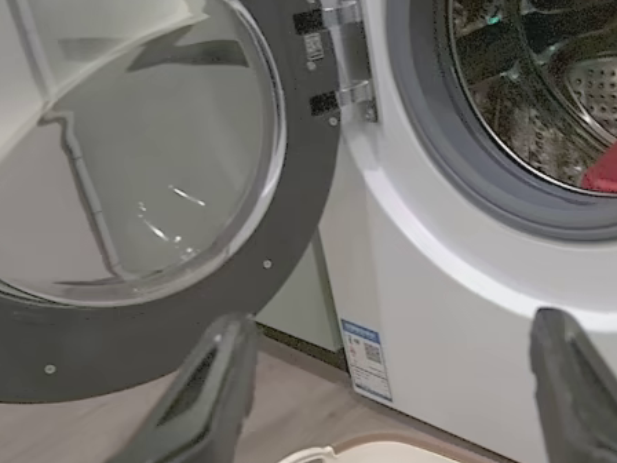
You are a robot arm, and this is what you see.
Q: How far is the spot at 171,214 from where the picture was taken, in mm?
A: 559 mm
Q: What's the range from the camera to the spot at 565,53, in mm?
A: 827 mm
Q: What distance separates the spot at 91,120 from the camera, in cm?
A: 49.9 cm
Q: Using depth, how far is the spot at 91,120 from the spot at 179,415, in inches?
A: 17.6 in
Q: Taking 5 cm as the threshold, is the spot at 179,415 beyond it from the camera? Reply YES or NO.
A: YES
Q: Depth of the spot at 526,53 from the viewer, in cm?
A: 85.2 cm
